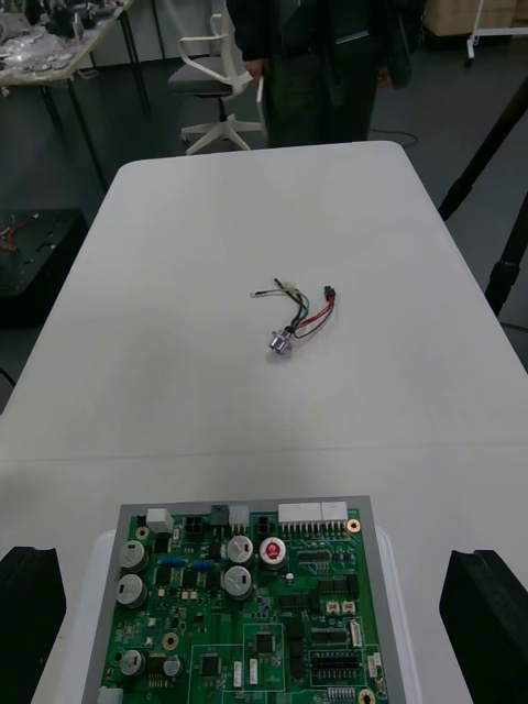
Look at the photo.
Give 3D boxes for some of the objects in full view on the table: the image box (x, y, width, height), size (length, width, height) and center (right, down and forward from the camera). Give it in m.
- wire harness connector: [252, 278, 85, 76], [0.161, 0.128, 0.015], [0.059, -0.067, 0.691] m

